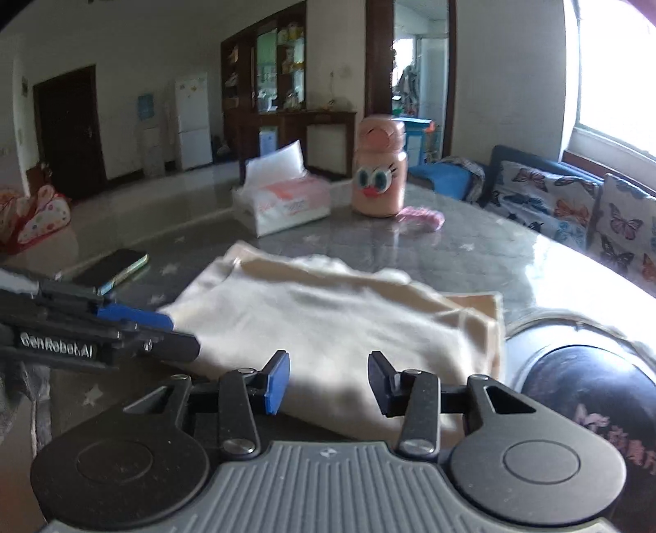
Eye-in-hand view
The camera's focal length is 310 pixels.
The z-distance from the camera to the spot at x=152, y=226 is 2.53 m.
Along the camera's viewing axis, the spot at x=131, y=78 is 3.01 m out.
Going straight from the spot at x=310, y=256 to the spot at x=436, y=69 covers 4.22 m.
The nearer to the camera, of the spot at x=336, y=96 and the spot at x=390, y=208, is the spot at x=390, y=208.
